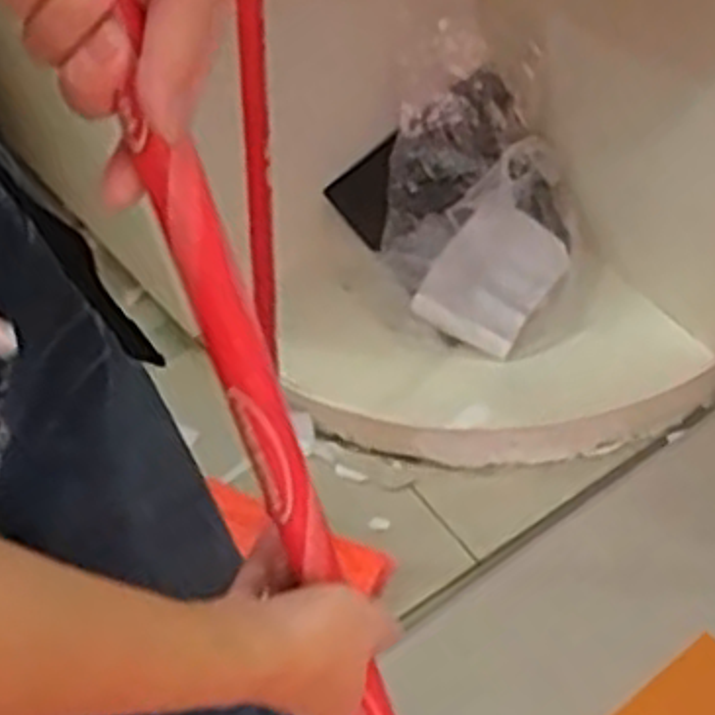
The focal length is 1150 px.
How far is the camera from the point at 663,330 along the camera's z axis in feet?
4.450

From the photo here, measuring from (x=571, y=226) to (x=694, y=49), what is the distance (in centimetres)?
27.4

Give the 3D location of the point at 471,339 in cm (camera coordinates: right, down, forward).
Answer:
(13.4, -2.0, 133.7)

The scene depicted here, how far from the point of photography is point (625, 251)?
135.3 cm

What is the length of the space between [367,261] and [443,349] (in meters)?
0.139

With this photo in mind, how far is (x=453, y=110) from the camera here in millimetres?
1360

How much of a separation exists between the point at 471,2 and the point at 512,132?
0.152 meters

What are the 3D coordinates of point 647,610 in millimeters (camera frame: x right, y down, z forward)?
(317, 276, 1223)

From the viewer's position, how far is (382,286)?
1.376 metres

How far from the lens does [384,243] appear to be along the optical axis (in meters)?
1.388

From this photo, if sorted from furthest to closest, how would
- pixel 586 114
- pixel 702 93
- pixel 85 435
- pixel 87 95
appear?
1. pixel 586 114
2. pixel 702 93
3. pixel 85 435
4. pixel 87 95

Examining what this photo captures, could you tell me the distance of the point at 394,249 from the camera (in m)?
1.361

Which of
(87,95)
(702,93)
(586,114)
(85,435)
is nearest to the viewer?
(87,95)

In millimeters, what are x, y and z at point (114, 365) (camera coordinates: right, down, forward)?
(-131, 5, 647)

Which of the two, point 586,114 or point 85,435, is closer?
point 85,435

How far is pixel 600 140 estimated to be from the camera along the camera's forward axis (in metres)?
1.306

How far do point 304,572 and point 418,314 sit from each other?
86.9 cm

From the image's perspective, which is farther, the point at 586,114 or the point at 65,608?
the point at 586,114

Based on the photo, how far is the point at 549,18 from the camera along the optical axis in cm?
128.2

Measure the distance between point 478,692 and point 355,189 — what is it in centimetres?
59.8

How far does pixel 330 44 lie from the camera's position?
1352mm

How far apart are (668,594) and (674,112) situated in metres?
0.523

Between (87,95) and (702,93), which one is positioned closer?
(87,95)
